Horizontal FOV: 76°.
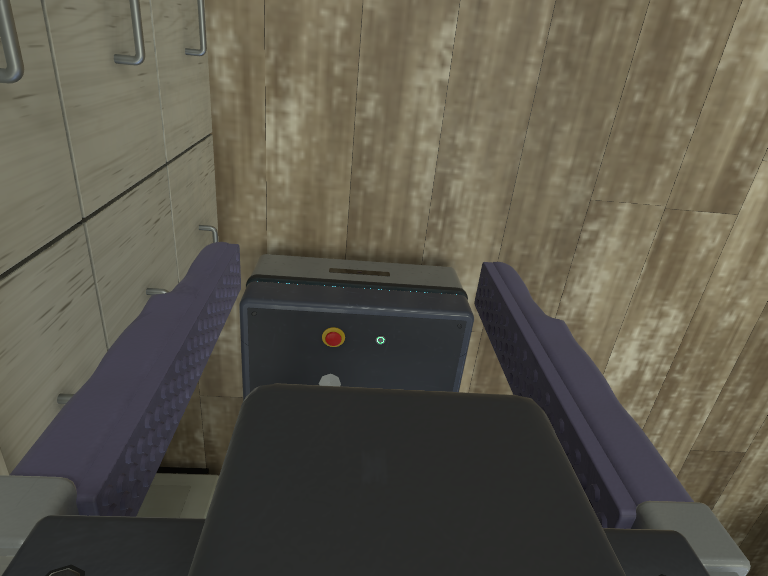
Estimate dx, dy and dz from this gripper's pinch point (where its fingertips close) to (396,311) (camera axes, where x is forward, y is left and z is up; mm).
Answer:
(831, -33, -52)

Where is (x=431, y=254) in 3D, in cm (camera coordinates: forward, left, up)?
(122.7, -11.9, 8.4)

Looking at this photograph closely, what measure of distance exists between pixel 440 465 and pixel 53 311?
529mm

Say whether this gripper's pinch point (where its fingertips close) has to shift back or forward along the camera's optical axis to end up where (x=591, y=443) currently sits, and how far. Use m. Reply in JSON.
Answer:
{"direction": "back", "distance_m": 0.075}

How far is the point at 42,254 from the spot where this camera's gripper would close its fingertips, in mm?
407

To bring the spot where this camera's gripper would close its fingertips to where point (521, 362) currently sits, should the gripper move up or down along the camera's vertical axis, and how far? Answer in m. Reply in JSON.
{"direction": "down", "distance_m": 0.024}

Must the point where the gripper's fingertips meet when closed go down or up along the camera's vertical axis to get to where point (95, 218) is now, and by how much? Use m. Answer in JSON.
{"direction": "up", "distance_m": 0.071}

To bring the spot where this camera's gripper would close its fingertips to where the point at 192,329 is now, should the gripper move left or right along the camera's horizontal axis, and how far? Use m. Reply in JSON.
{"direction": "left", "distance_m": 0.037}

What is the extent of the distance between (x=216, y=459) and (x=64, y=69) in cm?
129.7

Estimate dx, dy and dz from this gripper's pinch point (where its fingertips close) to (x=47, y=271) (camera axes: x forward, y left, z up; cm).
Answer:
(28.3, 30.2, 1.1)

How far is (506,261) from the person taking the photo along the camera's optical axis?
4.088ft

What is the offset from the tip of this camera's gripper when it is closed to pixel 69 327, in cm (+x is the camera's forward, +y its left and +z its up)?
(32.6, 30.9, -4.4)

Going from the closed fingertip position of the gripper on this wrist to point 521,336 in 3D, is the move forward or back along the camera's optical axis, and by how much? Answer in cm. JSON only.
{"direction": "back", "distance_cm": 4.1}

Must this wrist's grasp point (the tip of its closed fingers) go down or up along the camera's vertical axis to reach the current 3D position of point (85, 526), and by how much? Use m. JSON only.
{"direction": "down", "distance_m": 0.032}

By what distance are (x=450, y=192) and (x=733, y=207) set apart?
0.705m

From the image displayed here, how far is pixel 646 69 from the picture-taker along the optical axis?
1.052 meters

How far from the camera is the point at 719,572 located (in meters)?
0.072

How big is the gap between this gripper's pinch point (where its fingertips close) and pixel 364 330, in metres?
0.851

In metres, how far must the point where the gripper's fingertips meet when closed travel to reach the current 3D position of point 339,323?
0.843

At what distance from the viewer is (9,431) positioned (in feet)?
1.355
